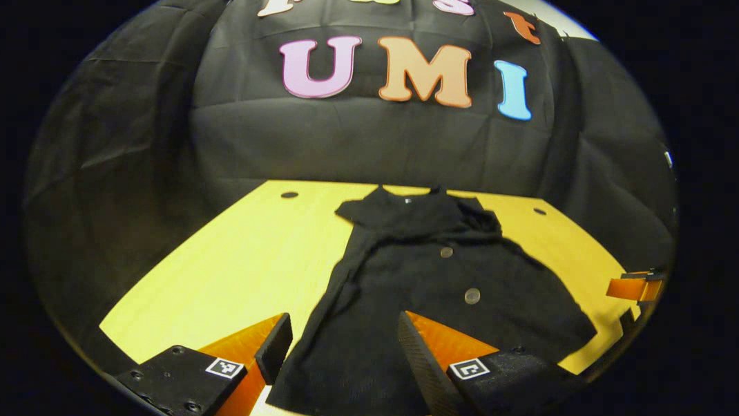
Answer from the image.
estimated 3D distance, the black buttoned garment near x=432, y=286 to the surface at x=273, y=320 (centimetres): 24.5
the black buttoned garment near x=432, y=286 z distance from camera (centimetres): 29.2
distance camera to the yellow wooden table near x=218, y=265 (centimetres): 29.1
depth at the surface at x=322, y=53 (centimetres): 57.0
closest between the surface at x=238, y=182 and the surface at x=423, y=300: surface at x=423, y=300
